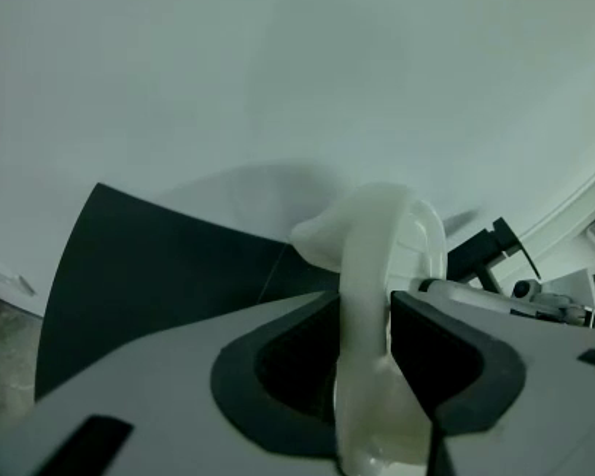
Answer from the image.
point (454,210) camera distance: 21.7 centimetres
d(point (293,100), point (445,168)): 14.3 centimetres
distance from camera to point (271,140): 12.2 centimetres
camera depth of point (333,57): 8.2 centimetres
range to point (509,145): 13.5 centimetres
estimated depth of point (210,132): 11.4 centimetres
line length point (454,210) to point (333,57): 22.6 centimetres
